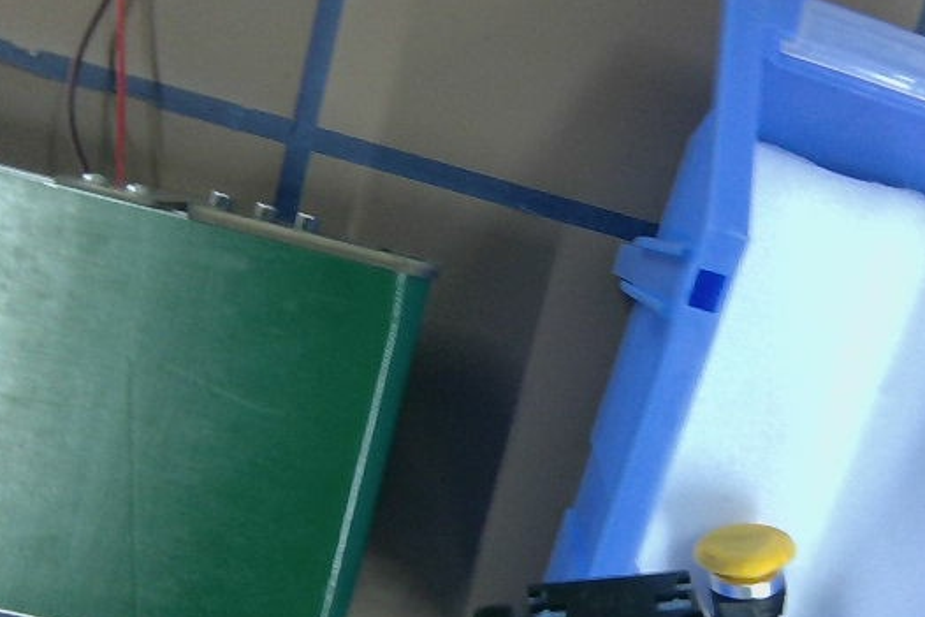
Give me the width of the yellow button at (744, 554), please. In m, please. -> 0.037m
